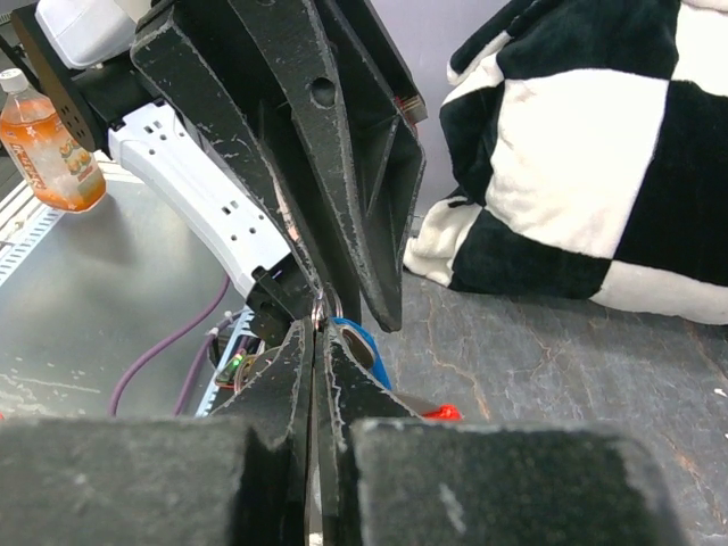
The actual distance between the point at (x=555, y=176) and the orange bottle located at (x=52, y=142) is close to 61.0 cm.
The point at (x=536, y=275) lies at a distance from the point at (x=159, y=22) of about 45.4 cm.
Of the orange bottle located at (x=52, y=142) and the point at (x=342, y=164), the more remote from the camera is the orange bottle located at (x=52, y=142).
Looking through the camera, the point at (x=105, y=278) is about 61.8 cm away.
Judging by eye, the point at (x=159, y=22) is 14.3 cm from the camera.
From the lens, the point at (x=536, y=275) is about 52.2 cm away.
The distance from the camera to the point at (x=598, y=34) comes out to 43.5 cm.
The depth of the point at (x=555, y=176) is 46.9 cm.
